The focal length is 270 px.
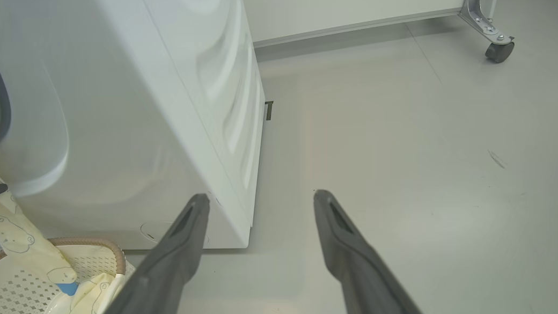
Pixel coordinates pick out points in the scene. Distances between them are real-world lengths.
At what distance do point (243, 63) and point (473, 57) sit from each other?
614 millimetres

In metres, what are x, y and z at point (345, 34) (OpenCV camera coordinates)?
(0.216, -0.401, 0.886)

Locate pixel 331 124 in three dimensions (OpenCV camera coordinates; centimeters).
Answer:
(12.3, -7.6, 63.5)

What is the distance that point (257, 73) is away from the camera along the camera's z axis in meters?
0.642

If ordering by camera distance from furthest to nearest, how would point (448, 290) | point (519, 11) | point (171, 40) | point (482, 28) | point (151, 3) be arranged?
point (519, 11) > point (482, 28) > point (448, 290) > point (171, 40) > point (151, 3)

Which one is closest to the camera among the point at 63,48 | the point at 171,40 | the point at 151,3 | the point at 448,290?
the point at 63,48

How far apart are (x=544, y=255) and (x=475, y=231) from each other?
0.092 meters

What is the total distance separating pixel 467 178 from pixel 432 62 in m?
0.378

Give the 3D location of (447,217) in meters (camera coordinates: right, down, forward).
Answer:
(0.281, 0.101, 0.446)

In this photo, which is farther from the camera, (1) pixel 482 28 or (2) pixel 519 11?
(2) pixel 519 11

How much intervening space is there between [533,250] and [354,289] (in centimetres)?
49.4

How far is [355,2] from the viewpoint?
0.713 m

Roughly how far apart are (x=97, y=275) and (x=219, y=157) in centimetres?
33.1

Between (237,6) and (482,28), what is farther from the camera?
(482,28)

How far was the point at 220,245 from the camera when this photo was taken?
43.5cm

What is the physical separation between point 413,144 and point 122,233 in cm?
58.0

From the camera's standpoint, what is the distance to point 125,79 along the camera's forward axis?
0.659 ft

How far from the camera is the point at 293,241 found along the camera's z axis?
0.458m

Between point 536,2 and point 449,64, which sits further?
point 536,2

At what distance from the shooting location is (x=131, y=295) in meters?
0.059

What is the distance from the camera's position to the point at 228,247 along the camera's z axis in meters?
0.441

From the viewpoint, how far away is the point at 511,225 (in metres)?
0.421

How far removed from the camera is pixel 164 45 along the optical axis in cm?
23.1
